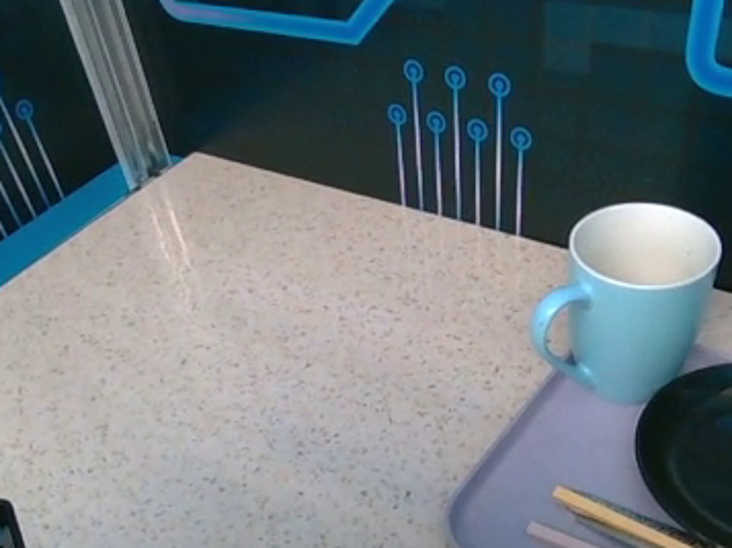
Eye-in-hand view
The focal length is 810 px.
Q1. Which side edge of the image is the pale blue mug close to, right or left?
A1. right

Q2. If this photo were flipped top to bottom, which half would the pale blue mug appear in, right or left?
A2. right

